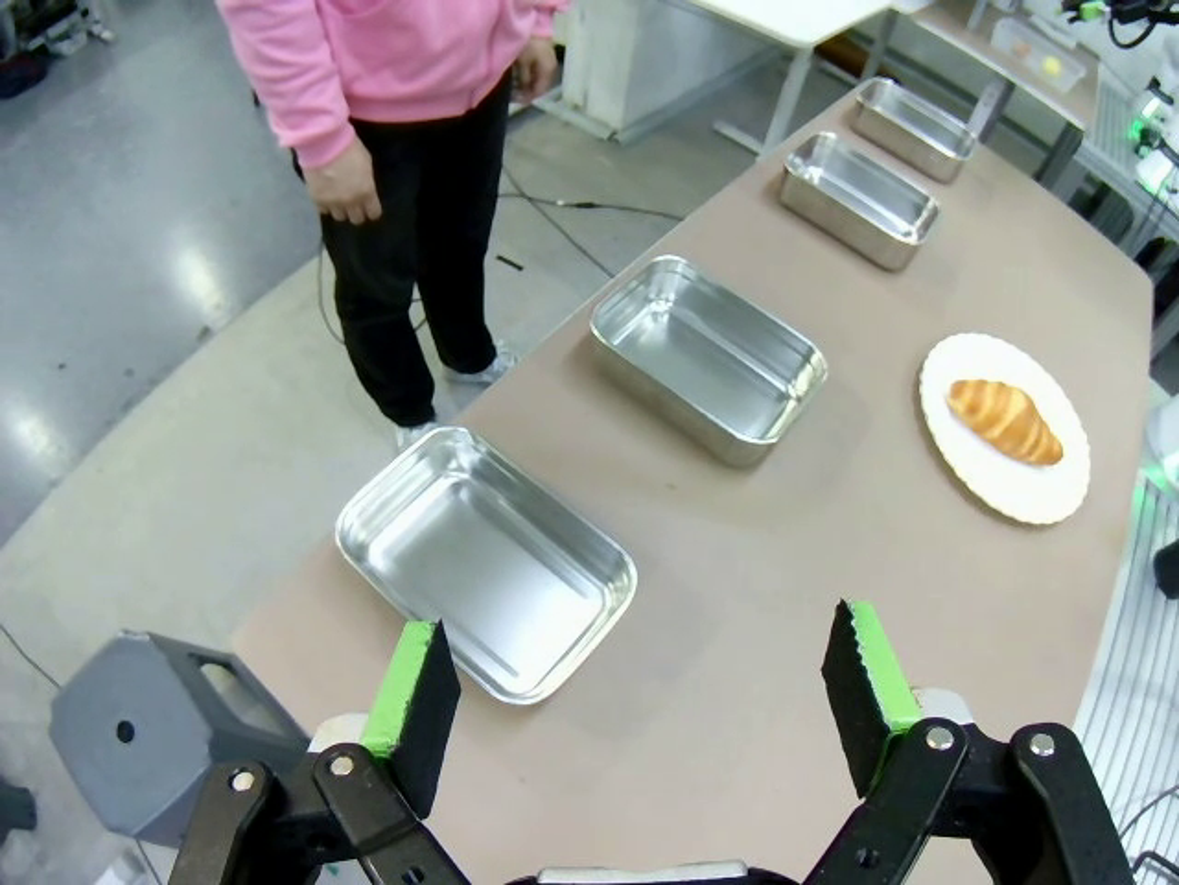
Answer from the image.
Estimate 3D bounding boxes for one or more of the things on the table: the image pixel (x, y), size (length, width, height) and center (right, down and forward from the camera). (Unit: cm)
silver metal tray: [524, 587]; [18.4, 12.5, 4.9]; [-7.2, 8.4, 45.2] cm
silver metal tray: [721, 367]; [18.4, 14.1, 5.5]; [9.4, -7.0, 56.0] cm

